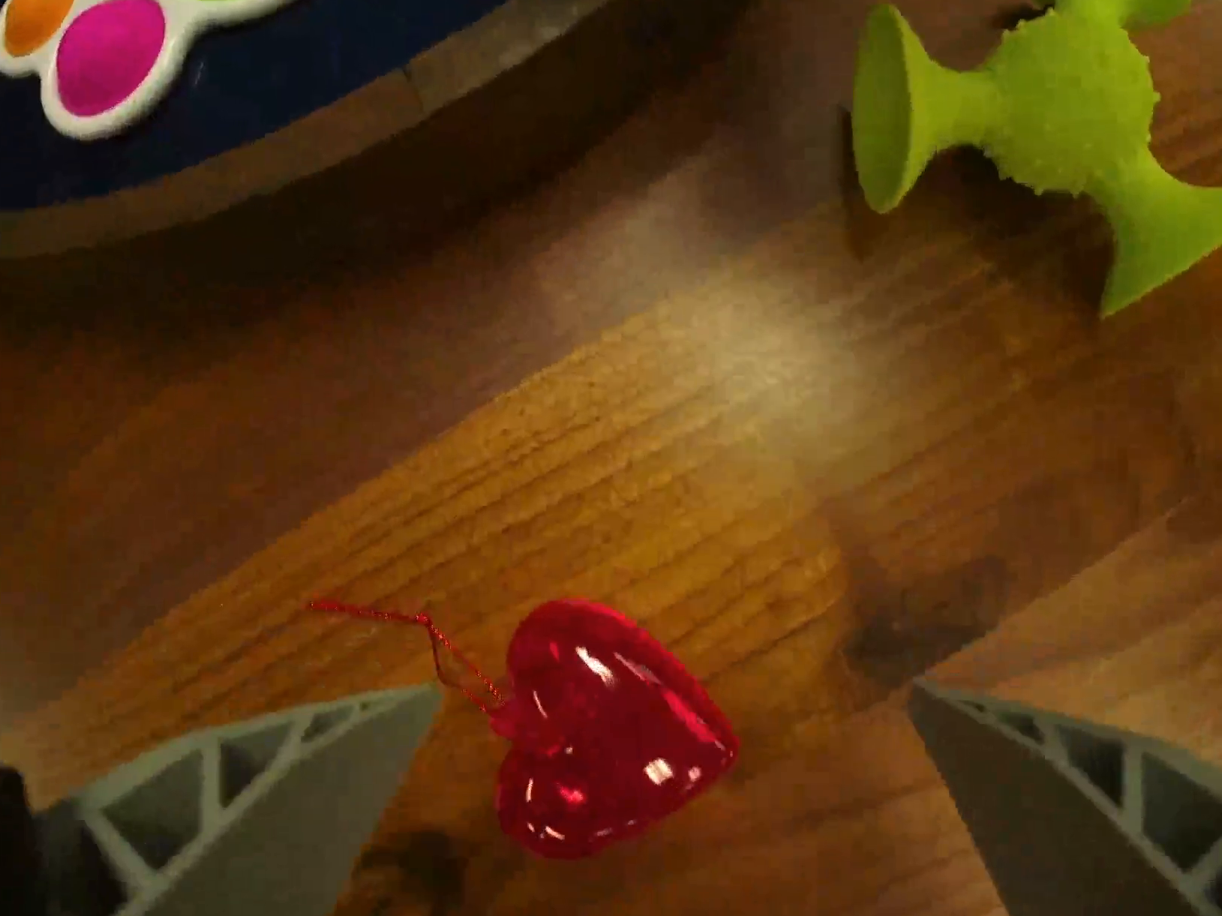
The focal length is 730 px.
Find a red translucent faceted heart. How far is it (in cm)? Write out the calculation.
Pixel: (616, 736)
Endpoints: (511, 639), (652, 823)
Size in pixels = √((652 - 511)² + (823 - 639)²) = 232 px
Real size ≈ 5.7 cm
Distance from the camera = focal length · real size / size in pixels = 730 · 5.7 / 232 = 17.9 cm
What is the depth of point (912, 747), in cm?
19.5
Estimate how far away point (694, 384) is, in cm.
20.1
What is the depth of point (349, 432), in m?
0.20
